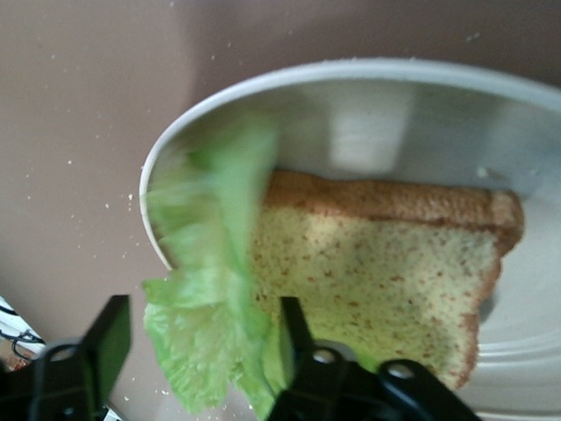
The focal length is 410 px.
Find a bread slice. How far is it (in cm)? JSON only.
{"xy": [391, 264], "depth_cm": 14.4}
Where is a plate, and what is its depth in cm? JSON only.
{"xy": [430, 122], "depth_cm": 11.9}
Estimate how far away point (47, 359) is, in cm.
11.1
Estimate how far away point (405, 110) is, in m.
0.119
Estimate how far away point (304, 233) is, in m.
0.150
